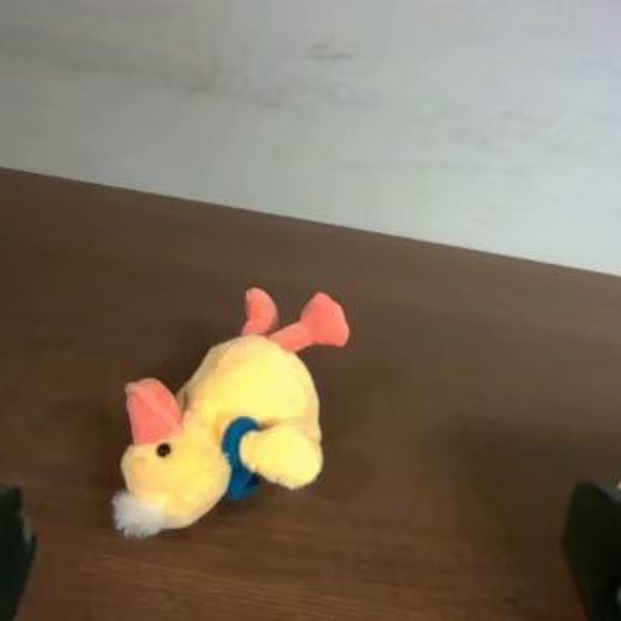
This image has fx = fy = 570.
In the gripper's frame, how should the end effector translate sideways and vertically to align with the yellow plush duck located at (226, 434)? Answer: left: 0.037 metres / down: 0.098 metres
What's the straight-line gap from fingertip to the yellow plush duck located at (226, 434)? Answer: 0.179 metres
